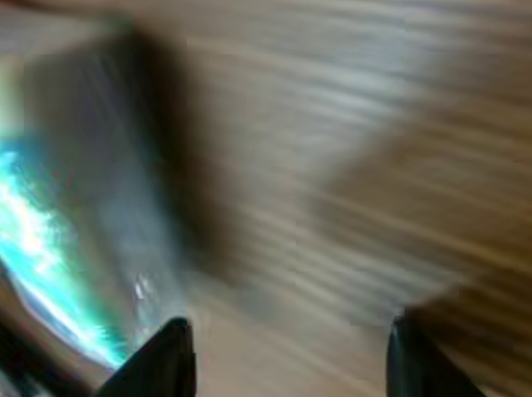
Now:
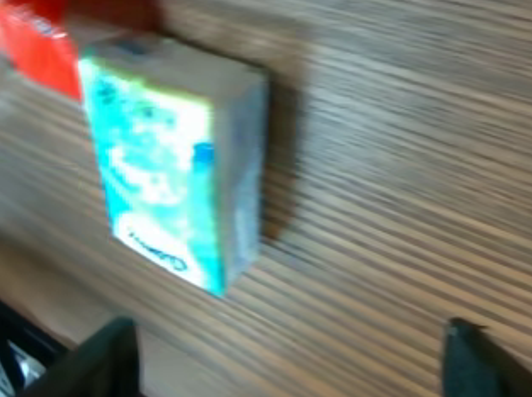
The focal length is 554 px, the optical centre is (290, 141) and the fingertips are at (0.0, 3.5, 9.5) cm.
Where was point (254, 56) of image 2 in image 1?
[99, 0]
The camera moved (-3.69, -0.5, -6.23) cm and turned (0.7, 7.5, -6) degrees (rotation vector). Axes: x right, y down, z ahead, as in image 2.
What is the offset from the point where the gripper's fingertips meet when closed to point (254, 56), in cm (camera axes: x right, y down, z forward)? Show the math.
Match in image 1: (99, 0)
Lens distortion: small
Without the rotation = (99, 0) rotated by (-0.7, -7.5, 6) degrees = (31, -24)
Disparity in x = 31 − 254 = -223 px
Pixels from centre = 31 − 290 = -259 px
Depth = (focal length × move right − pixels from centre × move ahead) ÷ disparity = (554 × (-3.69) − (-259) × (-6.23)) ÷ (-223) = (-2044.26 − 1613.57) ÷ (-223) = -3657.83 ÷ (-223) = 16.4 cm
Right of the camera = (x − centre x) × depth ÷ focal length = (254 − 290) × 16.4 ÷ 554 = -1.1 cm
Down from the camera = (y − centre y) × depth ÷ focal length = (56 − 141) × 16.4 ÷ 554 = -2.5 cm
From the fingertips = (right, down, depth) − fingertips = (-1.1, -2.5, 16.4) − (0.0, 3.5, 9.5) = (-1.1, -6.0, 6.9) cm
Between the fingers? no
